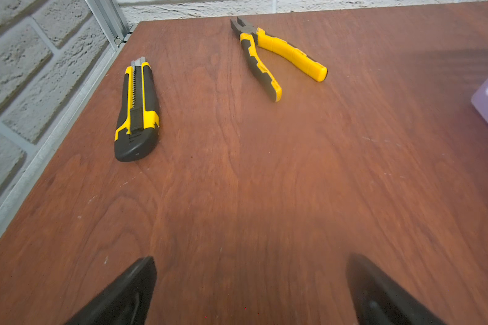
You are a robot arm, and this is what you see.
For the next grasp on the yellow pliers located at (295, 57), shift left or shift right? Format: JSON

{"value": "right"}

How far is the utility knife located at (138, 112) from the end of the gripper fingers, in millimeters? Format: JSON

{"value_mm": 180}

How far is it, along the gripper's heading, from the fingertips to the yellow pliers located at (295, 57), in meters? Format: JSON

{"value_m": 0.212}

